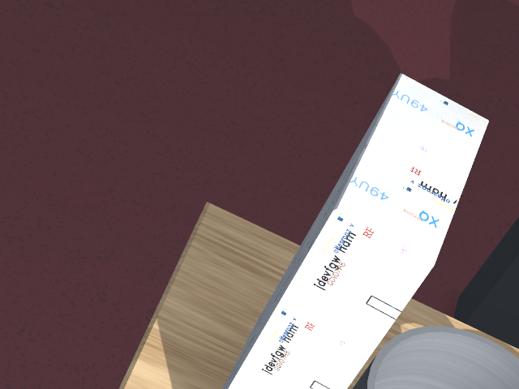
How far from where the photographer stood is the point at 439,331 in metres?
0.522

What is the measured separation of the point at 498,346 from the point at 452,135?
9.5 cm

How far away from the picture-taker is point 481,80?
241.9 centimetres

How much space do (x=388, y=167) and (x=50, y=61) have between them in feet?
5.415

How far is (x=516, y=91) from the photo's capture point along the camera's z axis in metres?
2.435

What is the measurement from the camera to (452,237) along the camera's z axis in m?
2.109

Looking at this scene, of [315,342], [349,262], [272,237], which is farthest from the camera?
[272,237]

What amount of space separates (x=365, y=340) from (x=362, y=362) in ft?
0.039

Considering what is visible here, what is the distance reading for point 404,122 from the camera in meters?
0.485

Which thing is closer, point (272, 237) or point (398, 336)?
point (398, 336)

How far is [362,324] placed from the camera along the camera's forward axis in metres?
0.471

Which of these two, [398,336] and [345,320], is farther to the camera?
[398,336]

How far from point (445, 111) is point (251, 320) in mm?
170

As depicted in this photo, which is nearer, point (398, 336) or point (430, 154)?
point (430, 154)

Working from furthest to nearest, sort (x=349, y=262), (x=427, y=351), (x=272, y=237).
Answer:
1. (x=272, y=237)
2. (x=427, y=351)
3. (x=349, y=262)

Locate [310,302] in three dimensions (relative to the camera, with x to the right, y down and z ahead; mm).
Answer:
(18, 39, 474)

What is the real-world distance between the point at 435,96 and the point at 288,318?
0.103 m

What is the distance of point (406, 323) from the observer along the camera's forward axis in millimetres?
653

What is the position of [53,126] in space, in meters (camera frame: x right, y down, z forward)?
(-0.312, -0.102, 1.968)

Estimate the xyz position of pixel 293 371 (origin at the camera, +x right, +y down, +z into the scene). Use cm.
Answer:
(1.3, 6.8, 50.0)

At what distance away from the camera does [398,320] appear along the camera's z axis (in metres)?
0.652

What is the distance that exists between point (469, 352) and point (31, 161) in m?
1.442

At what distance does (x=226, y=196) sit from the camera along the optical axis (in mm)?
1997
